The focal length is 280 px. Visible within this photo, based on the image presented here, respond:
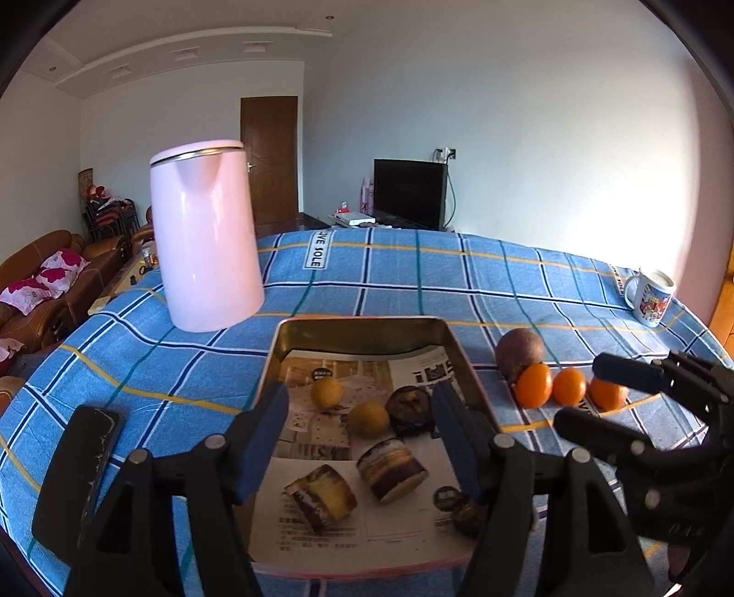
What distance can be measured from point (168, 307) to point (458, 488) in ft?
1.188

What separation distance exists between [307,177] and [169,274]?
163.38 inches

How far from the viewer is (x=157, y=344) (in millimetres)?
269

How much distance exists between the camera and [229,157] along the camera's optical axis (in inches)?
9.45

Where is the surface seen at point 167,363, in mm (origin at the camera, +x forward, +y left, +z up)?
(242, 202, -51)

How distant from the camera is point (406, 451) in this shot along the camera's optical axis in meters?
0.146

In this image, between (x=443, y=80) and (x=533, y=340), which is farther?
(x=443, y=80)

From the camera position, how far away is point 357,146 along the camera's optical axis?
8.032ft

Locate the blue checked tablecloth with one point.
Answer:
[367,285]

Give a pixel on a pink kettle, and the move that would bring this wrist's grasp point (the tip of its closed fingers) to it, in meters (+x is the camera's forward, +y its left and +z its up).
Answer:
[207,239], offset (0.129, 0.162, 0.114)

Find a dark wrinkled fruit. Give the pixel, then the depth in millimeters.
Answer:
(409,407), 188 millimeters

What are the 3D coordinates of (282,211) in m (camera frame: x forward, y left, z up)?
(4.119, 1.215, 1.617)

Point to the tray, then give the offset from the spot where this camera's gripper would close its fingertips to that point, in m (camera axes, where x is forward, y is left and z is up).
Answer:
(363, 331), offset (0.124, -0.004, 0.019)

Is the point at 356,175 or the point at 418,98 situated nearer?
the point at 418,98

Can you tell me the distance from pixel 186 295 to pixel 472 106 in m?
1.774

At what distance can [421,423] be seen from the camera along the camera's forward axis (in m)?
0.183

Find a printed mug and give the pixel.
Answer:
(652,296)

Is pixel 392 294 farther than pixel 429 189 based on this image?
No

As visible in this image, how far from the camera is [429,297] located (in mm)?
375

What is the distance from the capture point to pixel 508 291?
0.388 metres

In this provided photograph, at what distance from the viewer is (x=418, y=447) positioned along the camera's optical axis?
0.180 metres

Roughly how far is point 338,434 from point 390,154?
92.68 inches
